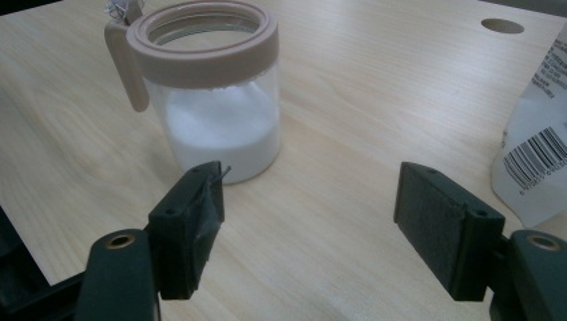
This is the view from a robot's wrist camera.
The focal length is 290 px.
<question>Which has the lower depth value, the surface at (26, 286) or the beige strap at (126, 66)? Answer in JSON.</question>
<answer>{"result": "surface at (26, 286)"}</answer>
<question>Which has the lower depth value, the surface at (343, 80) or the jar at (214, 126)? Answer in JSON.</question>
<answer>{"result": "jar at (214, 126)"}</answer>
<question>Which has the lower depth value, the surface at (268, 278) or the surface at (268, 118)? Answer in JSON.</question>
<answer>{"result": "surface at (268, 278)"}</answer>
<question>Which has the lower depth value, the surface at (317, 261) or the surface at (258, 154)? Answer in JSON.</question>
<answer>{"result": "surface at (317, 261)"}</answer>
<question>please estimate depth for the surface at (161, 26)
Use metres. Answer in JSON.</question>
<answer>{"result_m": 0.165}</answer>
